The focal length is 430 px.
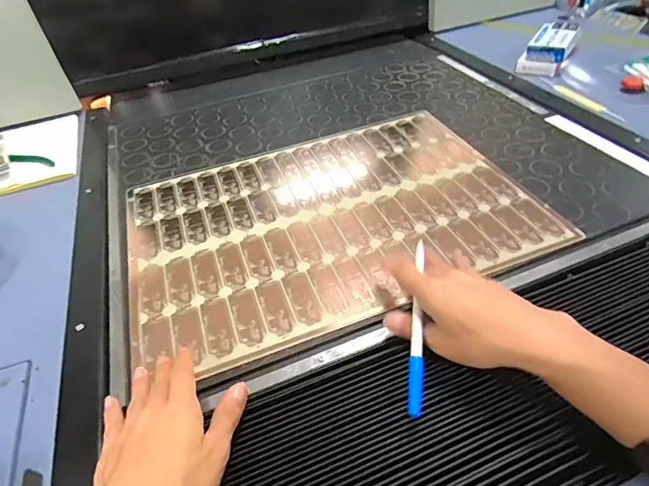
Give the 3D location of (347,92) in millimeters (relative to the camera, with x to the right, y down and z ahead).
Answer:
(44, -290, 827)

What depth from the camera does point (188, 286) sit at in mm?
486

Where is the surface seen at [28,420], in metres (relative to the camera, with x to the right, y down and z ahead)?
(-0.258, 0.155, 0.385)

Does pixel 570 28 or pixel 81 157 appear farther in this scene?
pixel 570 28

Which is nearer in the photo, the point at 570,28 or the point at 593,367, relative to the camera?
the point at 593,367

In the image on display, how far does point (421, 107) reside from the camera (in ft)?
2.488

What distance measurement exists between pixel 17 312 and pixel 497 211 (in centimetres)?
56.2

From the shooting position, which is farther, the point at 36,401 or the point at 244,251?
the point at 244,251

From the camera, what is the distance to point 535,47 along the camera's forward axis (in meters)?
0.783

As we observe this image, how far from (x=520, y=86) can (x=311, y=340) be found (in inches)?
24.91

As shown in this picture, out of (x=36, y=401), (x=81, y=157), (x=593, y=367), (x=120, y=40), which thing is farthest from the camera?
(x=120, y=40)

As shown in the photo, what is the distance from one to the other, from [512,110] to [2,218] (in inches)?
31.58

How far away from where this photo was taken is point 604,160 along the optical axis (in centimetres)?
59.2

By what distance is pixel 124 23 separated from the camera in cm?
154.3

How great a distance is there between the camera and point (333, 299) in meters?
0.453

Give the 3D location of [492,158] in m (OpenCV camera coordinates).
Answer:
(0.243, -0.121, 0.615)

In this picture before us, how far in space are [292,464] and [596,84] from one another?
31.48 inches

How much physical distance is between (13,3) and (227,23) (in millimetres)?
726

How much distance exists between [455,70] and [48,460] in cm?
85.9

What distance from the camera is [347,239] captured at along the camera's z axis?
51.9 centimetres

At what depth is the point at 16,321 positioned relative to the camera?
1.550 ft

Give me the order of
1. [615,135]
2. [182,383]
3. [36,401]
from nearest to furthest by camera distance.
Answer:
[182,383] → [36,401] → [615,135]

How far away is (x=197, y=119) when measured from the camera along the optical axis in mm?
803
